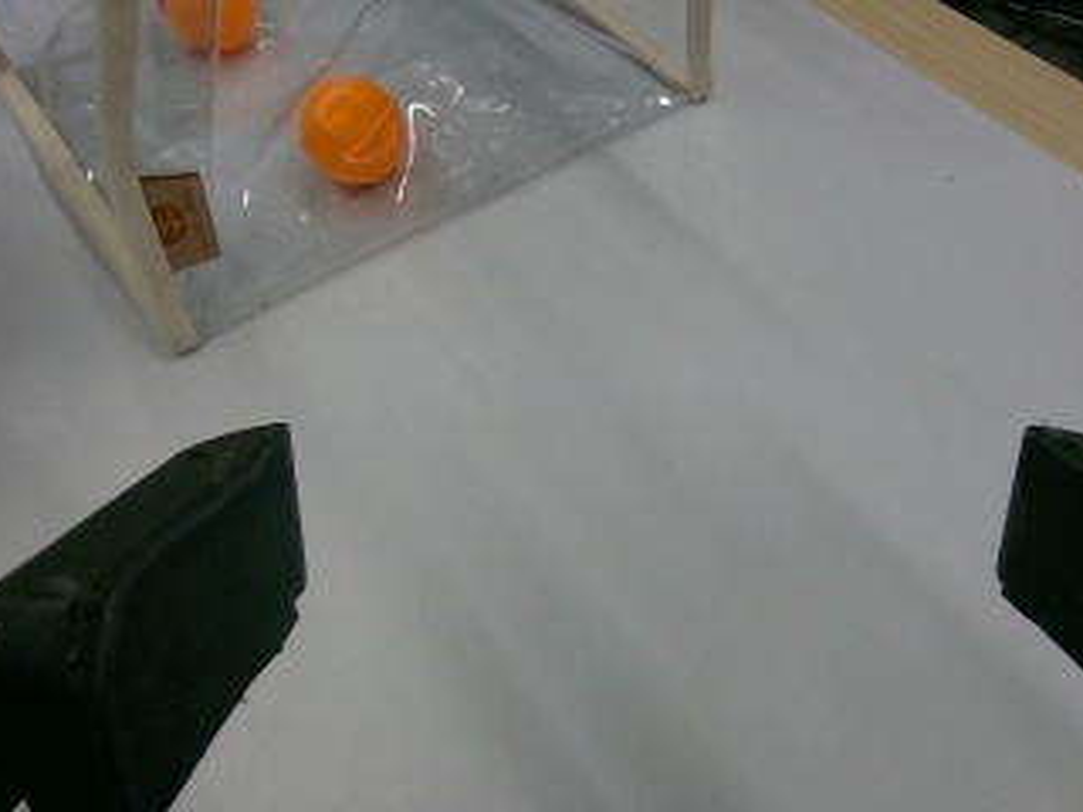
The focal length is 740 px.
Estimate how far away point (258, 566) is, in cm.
7.5
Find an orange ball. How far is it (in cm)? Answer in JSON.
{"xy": [353, 116], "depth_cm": 27.7}
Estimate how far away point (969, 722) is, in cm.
19.3
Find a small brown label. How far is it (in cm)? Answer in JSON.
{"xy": [174, 194], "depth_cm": 22.9}
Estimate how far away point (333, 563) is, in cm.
21.4
